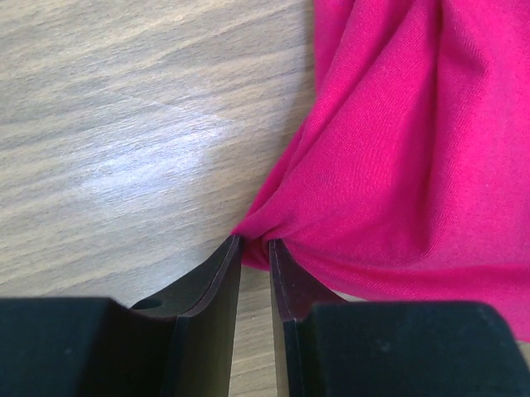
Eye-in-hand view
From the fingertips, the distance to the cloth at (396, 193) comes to 7 cm.
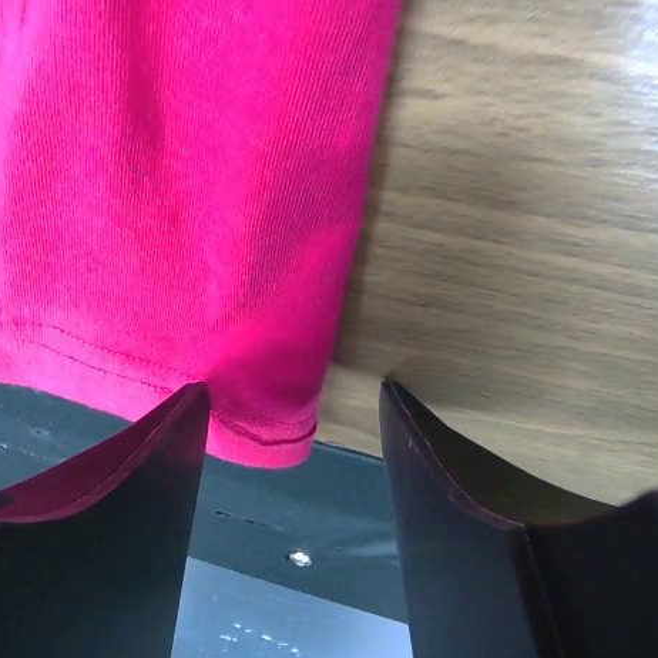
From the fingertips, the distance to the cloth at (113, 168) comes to 7 cm.
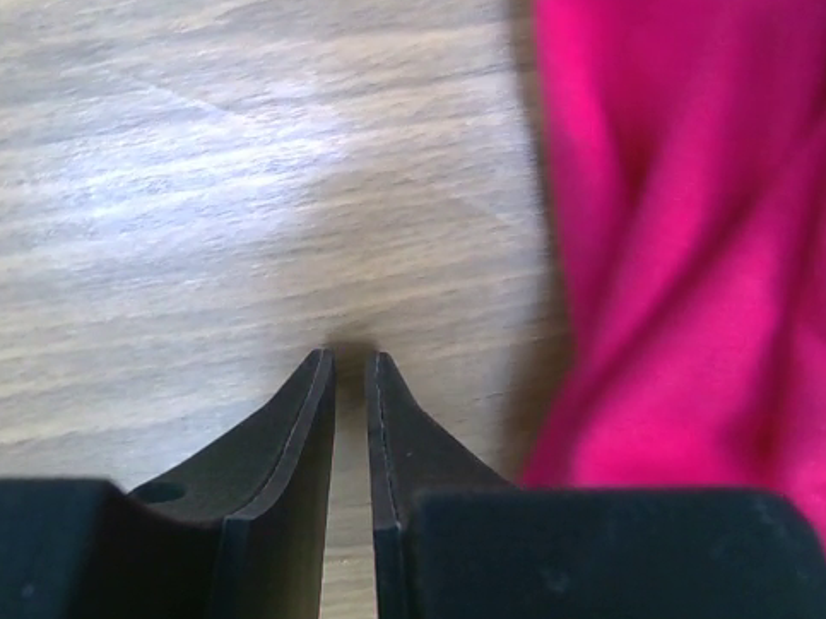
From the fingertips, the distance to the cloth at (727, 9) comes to 11 cm.
